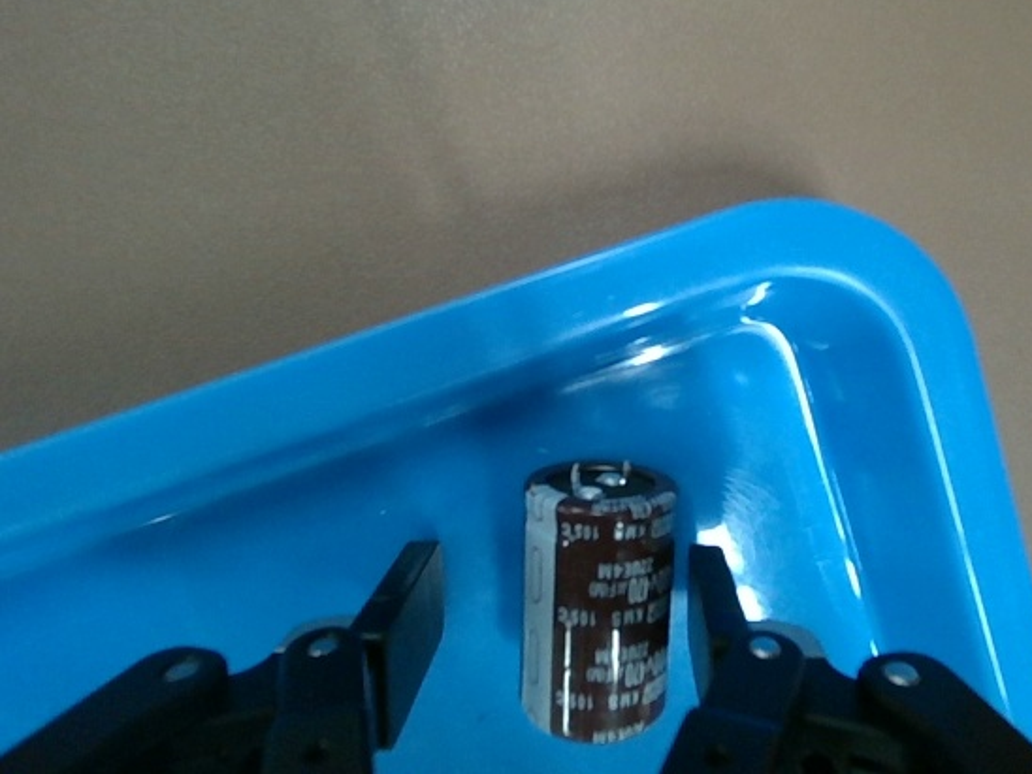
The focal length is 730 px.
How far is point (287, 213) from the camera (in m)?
0.146
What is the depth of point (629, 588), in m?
0.132
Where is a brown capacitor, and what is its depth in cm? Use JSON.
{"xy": [605, 597], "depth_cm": 13.1}
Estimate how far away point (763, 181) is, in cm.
15.7
